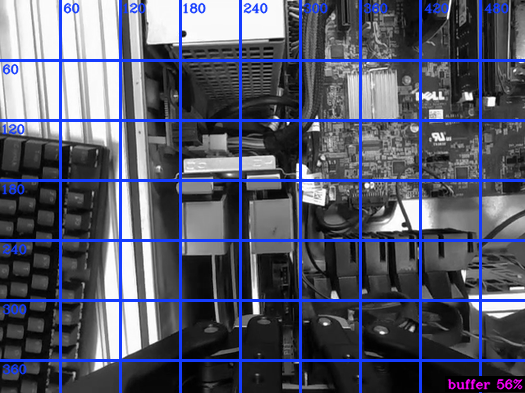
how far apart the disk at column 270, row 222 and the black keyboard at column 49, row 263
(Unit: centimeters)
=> ~23.4 cm
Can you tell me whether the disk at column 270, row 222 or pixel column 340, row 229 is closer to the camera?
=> The closer one is the disk at column 270, row 222.
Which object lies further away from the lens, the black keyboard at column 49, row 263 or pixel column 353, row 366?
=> The black keyboard at column 49, row 263.
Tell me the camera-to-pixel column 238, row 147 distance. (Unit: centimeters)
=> It's about 21.9 cm away.
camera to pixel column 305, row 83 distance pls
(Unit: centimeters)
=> I'd estimate 21.5 cm.
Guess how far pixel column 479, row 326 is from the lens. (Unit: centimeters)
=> About 21.7 cm from the camera.
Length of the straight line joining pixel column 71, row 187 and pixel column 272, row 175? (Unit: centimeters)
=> The distance is about 22.2 cm.
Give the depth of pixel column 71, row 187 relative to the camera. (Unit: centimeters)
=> Pixel column 71, row 187 sits about 28.8 cm away.
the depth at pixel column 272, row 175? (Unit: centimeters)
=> It's about 15.2 cm away.
